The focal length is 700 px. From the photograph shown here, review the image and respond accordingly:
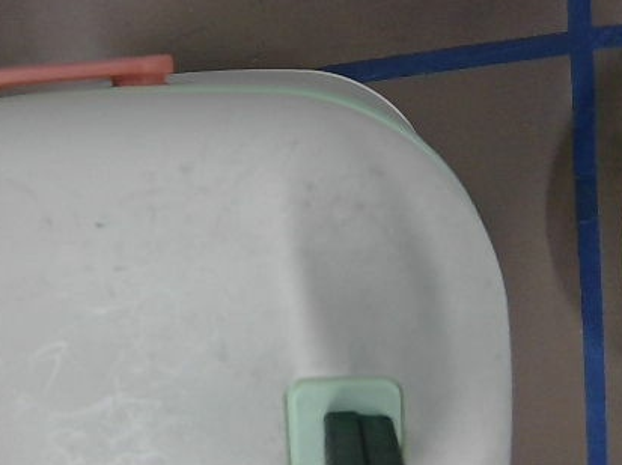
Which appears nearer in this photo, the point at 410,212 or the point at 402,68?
the point at 410,212

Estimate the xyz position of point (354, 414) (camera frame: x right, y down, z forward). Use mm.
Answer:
(10, 41, 158)

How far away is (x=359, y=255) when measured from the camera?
0.498 feet

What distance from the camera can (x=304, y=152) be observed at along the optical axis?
150mm

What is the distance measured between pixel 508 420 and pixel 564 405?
0.672 ft

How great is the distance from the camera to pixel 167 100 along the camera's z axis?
0.159 m

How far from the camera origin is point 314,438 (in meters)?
0.161

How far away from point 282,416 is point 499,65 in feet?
0.685

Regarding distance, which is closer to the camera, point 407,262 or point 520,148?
point 407,262

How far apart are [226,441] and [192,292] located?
37 mm

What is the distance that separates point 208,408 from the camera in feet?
0.525

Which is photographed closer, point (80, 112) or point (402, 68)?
point (80, 112)

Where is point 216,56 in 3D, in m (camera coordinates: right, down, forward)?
(-0.044, -0.081, 0.316)

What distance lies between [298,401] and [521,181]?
202 mm

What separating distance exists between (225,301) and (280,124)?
0.134 ft

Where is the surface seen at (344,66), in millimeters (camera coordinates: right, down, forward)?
(15, -75, 314)

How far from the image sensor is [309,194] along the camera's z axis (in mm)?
149

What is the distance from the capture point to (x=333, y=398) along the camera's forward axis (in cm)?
15.8

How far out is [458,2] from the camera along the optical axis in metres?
0.302

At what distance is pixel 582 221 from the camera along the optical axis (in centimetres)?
32.7

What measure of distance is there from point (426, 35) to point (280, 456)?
209 millimetres
